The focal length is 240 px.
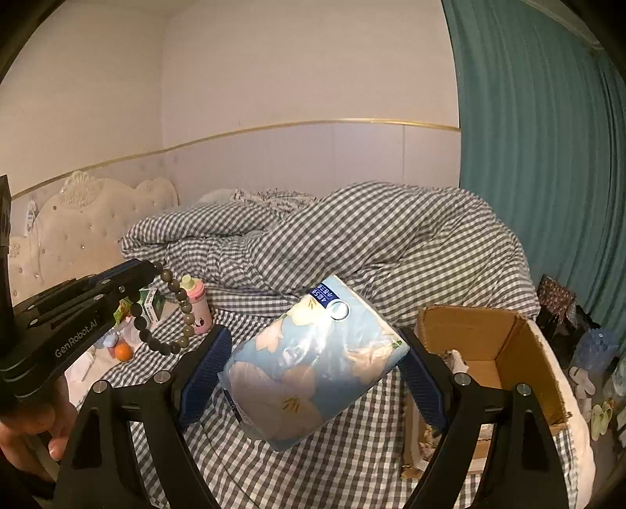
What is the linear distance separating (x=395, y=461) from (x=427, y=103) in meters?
1.446

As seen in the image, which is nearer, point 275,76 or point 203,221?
point 203,221

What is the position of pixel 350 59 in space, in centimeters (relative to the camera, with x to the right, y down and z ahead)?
(20.8, -111.9, 96.8)

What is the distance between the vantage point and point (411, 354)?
0.091 meters

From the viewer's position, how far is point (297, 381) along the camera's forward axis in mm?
86

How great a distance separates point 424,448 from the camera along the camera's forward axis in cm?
18.4

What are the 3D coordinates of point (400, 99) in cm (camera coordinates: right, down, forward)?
(46.9, -86.9, 101.2)

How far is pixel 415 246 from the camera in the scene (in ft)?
1.734

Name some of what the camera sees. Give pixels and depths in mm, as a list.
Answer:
- open cardboard box [509,352]: 344 mm
- blue flowered tissue pack [313,364]: 89 mm

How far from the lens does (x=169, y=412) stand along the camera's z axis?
0.183 ft

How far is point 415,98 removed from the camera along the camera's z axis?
3.227ft

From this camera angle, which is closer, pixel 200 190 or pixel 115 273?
pixel 115 273

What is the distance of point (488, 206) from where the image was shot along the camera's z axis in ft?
1.949

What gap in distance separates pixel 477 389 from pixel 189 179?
1.894m

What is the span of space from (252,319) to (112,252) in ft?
2.846

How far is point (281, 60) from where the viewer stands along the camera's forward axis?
3.456 ft

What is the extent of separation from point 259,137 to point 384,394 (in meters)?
1.431

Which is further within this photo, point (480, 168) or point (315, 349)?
point (480, 168)
